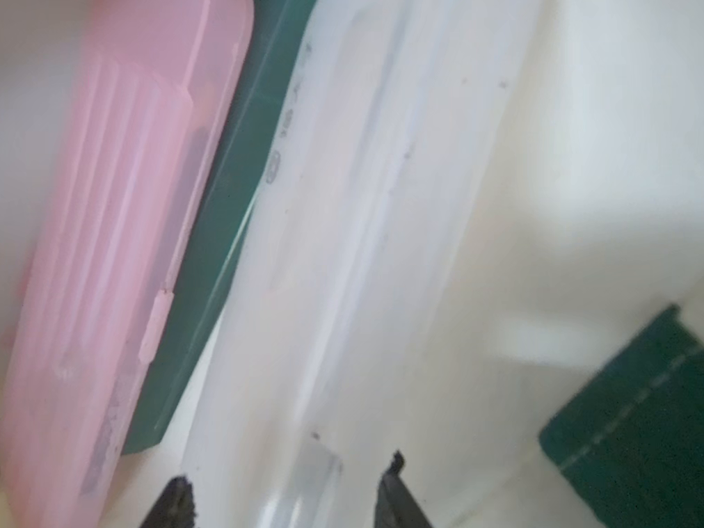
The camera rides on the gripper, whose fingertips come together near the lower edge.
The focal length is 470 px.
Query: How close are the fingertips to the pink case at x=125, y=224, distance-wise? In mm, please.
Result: Approx. 104 mm
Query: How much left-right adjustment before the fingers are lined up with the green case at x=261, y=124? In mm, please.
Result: 9 mm left
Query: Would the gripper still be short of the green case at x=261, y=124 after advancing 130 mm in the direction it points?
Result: No
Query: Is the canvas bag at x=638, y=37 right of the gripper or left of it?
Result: Right
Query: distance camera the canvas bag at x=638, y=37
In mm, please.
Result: Approx. 96 mm
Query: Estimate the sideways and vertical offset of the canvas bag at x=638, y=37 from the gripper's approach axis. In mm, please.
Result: 72 mm right, 79 mm up
